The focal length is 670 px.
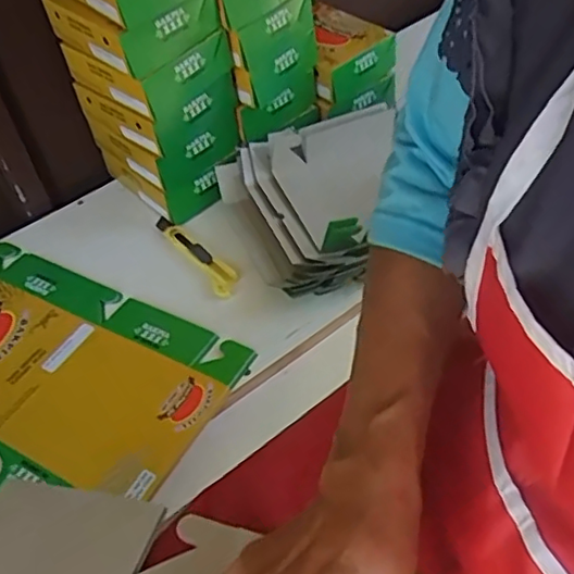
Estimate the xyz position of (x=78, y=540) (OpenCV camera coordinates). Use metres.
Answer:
(-0.150, 0.183, 0.489)

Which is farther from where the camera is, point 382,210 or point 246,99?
point 246,99

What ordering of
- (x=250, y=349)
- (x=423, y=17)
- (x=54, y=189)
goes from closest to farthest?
(x=250, y=349) < (x=54, y=189) < (x=423, y=17)

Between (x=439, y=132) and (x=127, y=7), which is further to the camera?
(x=127, y=7)

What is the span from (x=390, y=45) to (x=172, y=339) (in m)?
0.51

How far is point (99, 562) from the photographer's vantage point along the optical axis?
1.632ft

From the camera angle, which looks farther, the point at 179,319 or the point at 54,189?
the point at 54,189

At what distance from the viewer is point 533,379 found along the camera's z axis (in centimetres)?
27.6

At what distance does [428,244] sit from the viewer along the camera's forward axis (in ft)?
1.28

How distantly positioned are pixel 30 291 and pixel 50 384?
146 mm

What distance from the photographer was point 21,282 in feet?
2.64

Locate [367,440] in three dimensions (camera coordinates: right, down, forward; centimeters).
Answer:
(4.2, 7.9, 34.7)

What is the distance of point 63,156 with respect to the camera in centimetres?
87.3

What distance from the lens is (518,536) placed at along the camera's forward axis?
317 mm

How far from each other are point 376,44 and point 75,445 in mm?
629

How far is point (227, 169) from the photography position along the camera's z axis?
842 millimetres

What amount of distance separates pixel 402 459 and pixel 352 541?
47 mm

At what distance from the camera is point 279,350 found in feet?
2.29

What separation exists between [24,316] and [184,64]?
337 millimetres

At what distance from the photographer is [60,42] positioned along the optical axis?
770 mm

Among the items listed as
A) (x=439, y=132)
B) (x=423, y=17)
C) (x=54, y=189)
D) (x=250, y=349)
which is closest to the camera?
(x=439, y=132)

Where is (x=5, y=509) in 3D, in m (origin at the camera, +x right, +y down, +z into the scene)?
(-0.191, 0.151, 0.461)

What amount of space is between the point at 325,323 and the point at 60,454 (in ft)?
0.96
